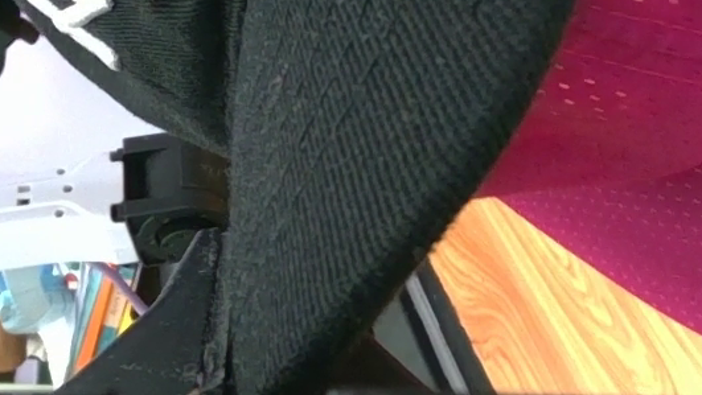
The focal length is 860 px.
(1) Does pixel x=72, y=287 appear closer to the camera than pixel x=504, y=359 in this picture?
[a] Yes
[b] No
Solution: [b] No
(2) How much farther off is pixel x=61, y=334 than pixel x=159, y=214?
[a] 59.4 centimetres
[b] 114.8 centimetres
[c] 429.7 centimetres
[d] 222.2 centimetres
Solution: [a] 59.4 centimetres
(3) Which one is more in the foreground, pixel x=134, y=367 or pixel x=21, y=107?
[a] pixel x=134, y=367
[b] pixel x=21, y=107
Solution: [a] pixel x=134, y=367
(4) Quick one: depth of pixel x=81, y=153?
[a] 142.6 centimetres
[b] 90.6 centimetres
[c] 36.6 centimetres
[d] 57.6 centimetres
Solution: [b] 90.6 centimetres
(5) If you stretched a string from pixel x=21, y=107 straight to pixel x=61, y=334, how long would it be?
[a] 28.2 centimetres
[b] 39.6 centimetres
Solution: [b] 39.6 centimetres
